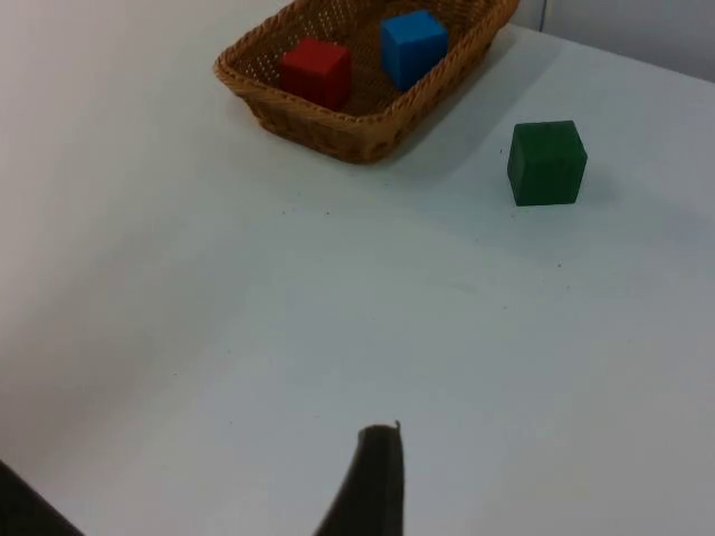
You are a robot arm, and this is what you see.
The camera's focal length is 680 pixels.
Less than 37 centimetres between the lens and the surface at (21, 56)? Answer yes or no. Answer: No
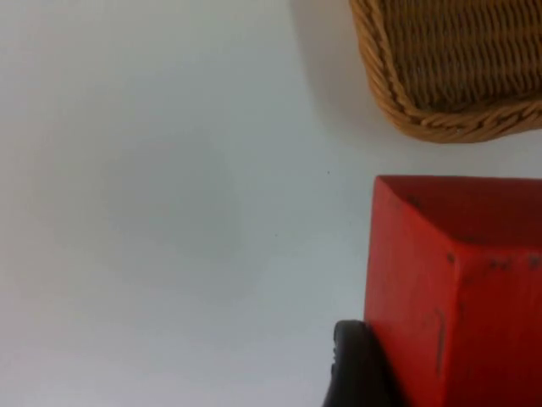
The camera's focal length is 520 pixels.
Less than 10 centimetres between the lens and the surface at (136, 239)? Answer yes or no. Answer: No
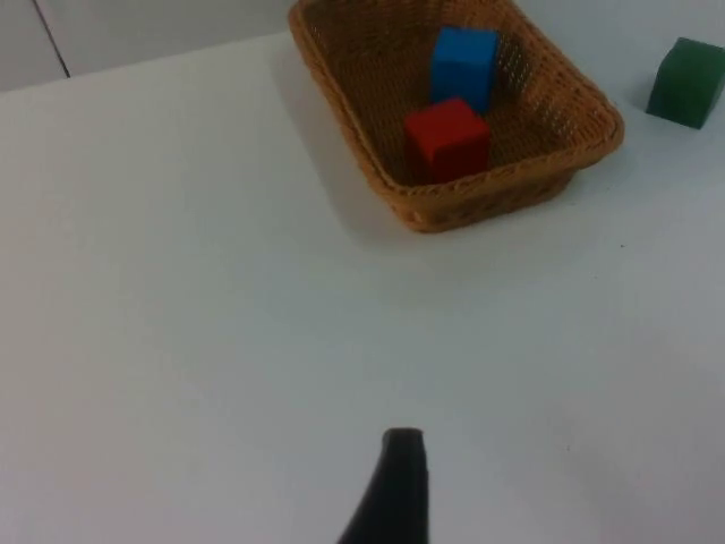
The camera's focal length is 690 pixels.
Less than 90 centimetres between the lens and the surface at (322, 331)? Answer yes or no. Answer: Yes
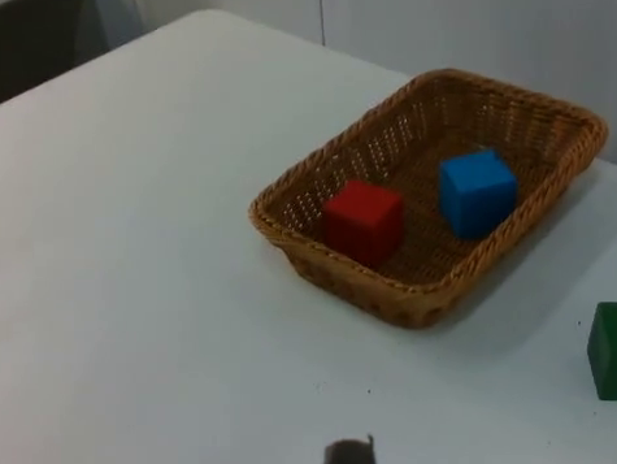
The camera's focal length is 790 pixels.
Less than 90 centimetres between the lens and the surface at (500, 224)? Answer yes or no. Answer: Yes
